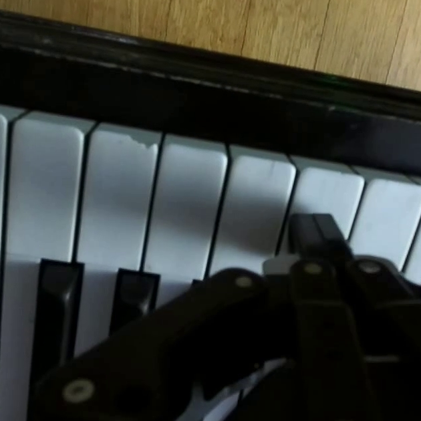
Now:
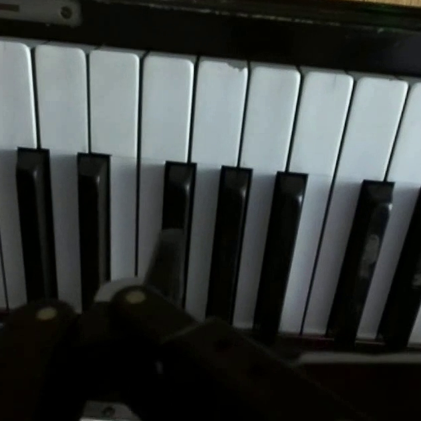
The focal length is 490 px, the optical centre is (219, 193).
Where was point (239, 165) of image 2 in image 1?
[142, 269]
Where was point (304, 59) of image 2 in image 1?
[236, 137]
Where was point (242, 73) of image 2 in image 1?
[151, 149]
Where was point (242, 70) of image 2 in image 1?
[150, 146]
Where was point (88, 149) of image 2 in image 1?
out of view
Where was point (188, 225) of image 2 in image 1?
[68, 347]
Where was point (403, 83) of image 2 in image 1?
[359, 178]
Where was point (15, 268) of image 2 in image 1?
out of view
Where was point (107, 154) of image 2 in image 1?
out of view
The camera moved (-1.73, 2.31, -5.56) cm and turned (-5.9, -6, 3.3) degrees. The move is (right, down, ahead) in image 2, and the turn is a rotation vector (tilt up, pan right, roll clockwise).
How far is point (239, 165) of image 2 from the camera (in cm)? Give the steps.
Same point in image 1: (142, 269)
Lens distortion: small
Without the rotation = (142, 269) rotated by (5.9, 6, -3.3) degrees = (197, 220)
Disparity in y = 220 - 165 = 55 px
Pixels from centre = 220 - 193 = 27 px
Depth = (focal length · move down - pixels from centre · move ahead) / disparity = (490 · 2.31 - 27 · (-5.56)) / 55 = (1131.9 - (-150.12)) / 55 = 1282.02 / 55 = 23.3 cm
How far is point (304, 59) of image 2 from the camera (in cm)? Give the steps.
Same point in image 1: (236, 137)
Lens distortion: small
Without the rotation = (236, 137) rotated by (5.9, 6, -3.3) degrees = (284, 82)
Disparity in y = 82 - 59 = 23 px
Pixels from centre = 82 - 193 = -111 px
Depth = (focal length · move down - pixels from centre · move ahead) / disparity = (490 · 2.31 - (-111) · (-5.56)) / 23 = (1131.9 - 617.16) / 23 = 514.74 / 23 = 22.4 cm
